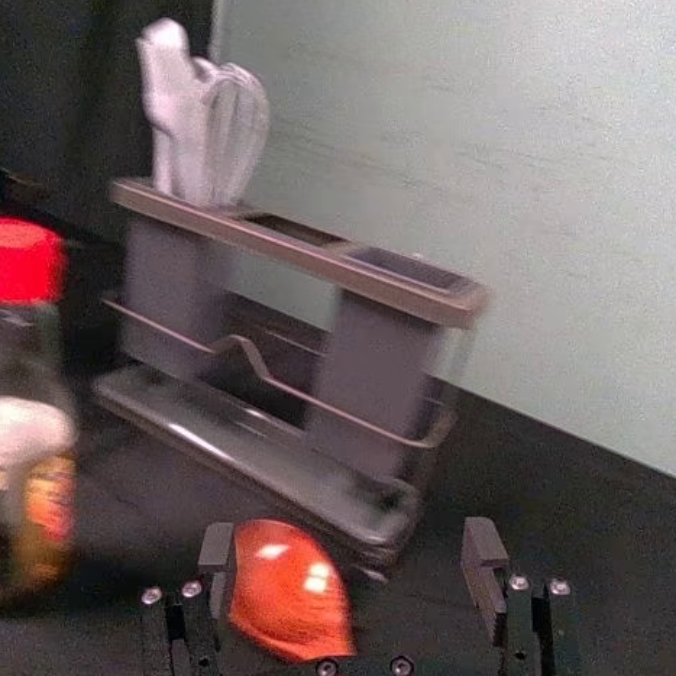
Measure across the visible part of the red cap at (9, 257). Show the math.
Real size ≈ 3.1 cm
Edges: (9, 219), (9, 303)
Apparent size = 303 - 219 = 84 px
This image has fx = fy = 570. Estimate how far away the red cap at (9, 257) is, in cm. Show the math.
Depth = focal length × real size / apparent size = 570 × 3.1 / 84 = 21.0 cm
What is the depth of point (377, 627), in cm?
29.1
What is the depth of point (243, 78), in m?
0.324
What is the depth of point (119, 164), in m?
0.941
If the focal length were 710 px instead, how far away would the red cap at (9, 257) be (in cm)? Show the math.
Depth = focal length × real size / apparent size = 710 × 3.1 / 84 = 26.2 cm
